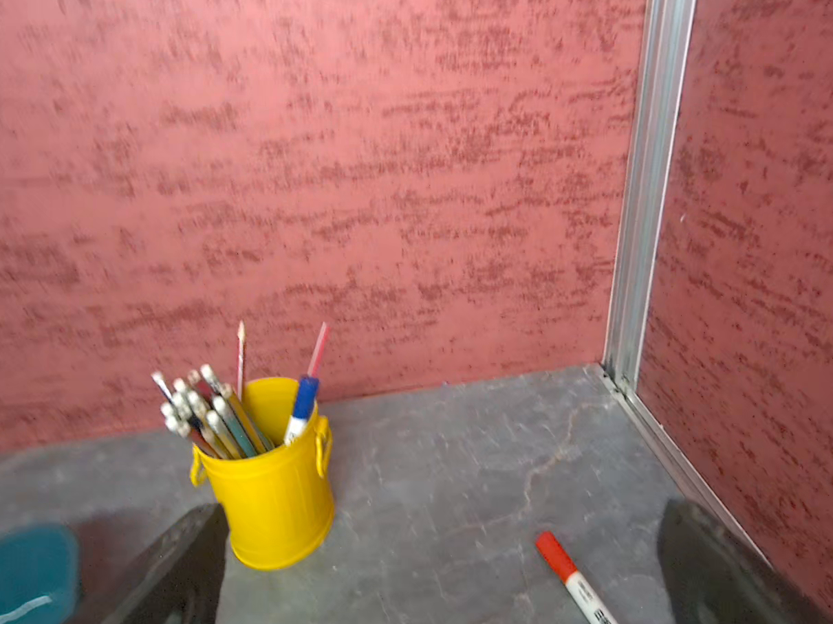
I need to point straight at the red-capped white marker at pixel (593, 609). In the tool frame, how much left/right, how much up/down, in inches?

Right 4.4 inches and down 10.6 inches.

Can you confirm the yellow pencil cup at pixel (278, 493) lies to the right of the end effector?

Nope.

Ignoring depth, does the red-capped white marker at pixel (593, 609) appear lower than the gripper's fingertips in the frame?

Yep.

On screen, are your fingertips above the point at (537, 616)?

Yep.

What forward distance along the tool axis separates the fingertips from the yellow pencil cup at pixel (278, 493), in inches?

Approx. 7.4 inches.

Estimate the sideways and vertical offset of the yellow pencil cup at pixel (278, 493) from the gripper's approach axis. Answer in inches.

Left 5.0 inches and down 8.7 inches.

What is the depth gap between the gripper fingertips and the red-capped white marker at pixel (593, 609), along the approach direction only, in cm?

Approx. 13.7 centimeters.

